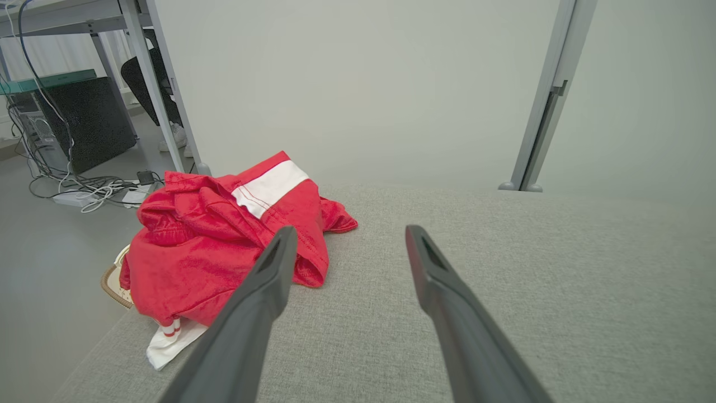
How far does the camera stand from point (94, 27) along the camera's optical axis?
1.368 metres

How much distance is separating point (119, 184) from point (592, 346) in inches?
72.44

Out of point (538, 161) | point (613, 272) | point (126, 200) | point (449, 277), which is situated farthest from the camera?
point (126, 200)

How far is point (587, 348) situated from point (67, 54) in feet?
12.172

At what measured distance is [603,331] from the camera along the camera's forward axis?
22.1 centimetres

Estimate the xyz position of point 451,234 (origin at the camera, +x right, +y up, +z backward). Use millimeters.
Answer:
(116, -26, -342)

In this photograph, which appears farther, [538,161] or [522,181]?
[522,181]

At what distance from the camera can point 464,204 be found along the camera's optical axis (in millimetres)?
415

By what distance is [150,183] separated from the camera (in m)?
1.342

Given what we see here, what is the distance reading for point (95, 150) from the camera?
5.391ft

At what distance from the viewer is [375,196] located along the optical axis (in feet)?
1.483

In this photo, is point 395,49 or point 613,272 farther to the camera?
point 395,49

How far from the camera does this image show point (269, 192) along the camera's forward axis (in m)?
0.283

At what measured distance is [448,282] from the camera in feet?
0.256

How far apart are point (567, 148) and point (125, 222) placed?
1574mm

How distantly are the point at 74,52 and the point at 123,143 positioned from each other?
1343 mm

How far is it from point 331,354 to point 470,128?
26.62 inches

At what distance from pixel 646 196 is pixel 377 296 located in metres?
0.884

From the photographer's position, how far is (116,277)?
0.613 meters

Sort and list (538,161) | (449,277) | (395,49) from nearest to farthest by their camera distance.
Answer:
(449,277)
(395,49)
(538,161)

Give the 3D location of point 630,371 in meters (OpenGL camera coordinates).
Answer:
(0.205, -0.119, -0.194)

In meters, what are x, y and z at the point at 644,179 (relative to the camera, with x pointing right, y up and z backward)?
(0.748, 0.091, -0.682)

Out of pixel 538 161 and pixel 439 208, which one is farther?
pixel 538 161
